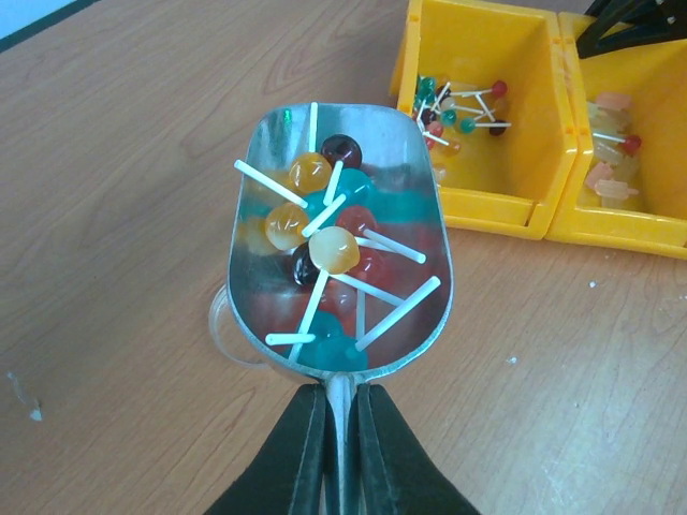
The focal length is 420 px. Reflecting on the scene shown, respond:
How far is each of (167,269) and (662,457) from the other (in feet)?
1.185

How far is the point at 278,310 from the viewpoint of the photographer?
0.116m

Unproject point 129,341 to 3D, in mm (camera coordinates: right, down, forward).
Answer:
(-141, 55, 281)

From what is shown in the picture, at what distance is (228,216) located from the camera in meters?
0.324

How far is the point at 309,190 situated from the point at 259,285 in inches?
1.39

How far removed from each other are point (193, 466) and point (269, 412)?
0.178 ft

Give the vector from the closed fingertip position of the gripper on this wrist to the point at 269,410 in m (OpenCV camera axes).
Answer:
(-0.045, 0.063, 0.175)

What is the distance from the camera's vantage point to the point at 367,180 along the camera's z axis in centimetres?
13.5

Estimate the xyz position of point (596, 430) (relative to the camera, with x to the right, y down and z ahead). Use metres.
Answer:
(0.173, 0.115, 0.279)

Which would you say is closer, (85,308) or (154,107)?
(85,308)

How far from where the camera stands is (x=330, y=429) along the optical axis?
80 millimetres

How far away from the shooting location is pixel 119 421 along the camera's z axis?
0.856 feet

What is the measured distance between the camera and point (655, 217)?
0.967 ft

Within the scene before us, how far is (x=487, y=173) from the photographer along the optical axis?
0.357m

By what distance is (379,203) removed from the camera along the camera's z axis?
0.135 meters

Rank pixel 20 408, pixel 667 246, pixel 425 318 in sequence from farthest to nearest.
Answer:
pixel 667 246 > pixel 20 408 > pixel 425 318

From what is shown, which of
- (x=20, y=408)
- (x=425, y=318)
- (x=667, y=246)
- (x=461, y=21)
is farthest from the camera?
(x=461, y=21)

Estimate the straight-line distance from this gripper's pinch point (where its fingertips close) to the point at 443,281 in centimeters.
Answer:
4.1

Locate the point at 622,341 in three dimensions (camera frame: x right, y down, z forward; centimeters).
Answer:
(20.8, 6.0, 30.6)

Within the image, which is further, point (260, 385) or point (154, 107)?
point (154, 107)

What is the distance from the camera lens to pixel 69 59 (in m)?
0.377

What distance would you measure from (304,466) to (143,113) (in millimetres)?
374

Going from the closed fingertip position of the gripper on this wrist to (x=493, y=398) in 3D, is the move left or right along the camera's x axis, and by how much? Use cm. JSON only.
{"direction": "right", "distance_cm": 10.3}

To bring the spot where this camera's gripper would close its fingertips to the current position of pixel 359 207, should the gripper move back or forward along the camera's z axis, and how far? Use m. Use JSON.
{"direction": "forward", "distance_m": 0.034}

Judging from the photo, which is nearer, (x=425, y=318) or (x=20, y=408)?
(x=425, y=318)

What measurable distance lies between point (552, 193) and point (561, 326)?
98 millimetres

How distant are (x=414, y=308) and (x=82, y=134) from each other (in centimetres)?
35.0
